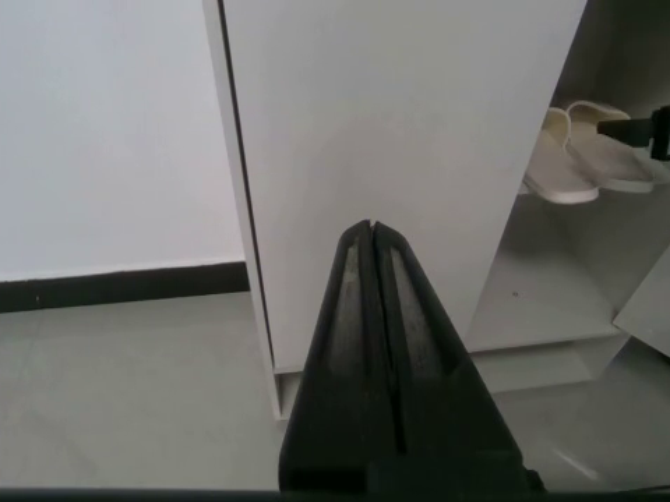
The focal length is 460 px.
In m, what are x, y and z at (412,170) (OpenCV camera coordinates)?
(0.049, -0.052, 0.291)

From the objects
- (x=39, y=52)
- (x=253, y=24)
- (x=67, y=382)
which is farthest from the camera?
(x=67, y=382)

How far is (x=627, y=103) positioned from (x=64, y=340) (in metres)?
0.70

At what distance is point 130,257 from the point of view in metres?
0.56

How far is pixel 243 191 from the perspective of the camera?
282mm

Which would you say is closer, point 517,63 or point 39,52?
point 517,63

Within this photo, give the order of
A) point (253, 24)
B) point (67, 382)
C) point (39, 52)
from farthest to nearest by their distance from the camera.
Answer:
point (67, 382), point (39, 52), point (253, 24)

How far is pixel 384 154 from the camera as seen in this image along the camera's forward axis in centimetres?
28.0

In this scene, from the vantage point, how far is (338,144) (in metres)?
0.27

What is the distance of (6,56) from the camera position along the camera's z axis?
0.41 meters

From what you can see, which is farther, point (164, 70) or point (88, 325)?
point (88, 325)

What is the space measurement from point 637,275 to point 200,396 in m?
0.49

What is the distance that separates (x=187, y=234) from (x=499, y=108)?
1.320ft

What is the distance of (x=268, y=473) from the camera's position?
47.3 cm

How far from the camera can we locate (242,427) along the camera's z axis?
50.3 centimetres

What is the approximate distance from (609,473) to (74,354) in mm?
633

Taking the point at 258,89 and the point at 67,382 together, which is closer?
the point at 258,89

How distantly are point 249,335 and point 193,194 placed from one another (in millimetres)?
188

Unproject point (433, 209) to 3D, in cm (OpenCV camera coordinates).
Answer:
(6.8, -2.9, 31.8)

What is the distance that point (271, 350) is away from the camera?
402 mm

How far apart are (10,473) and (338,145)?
19.26 inches

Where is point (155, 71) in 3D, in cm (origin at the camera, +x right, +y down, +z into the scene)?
(-17.1, -17.1, 43.3)

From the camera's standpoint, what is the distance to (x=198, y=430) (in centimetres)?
49.9
